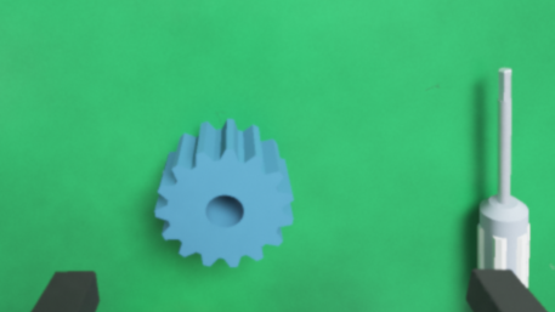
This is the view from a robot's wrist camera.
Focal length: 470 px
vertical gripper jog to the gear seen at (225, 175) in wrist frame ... Up by 1 centimeter
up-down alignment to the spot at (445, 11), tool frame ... Up by 5 centimeters
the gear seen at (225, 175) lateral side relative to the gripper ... Left
